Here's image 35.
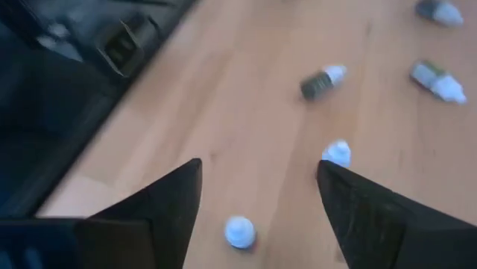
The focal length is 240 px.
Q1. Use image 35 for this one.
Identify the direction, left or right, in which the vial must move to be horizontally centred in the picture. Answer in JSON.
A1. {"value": "left"}

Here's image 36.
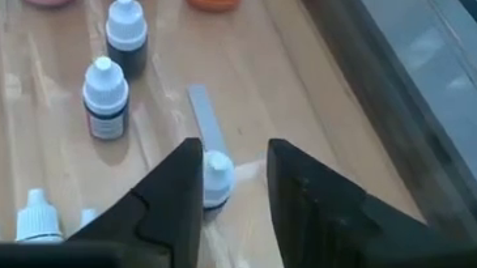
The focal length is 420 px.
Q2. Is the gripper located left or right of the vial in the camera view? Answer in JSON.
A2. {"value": "right"}

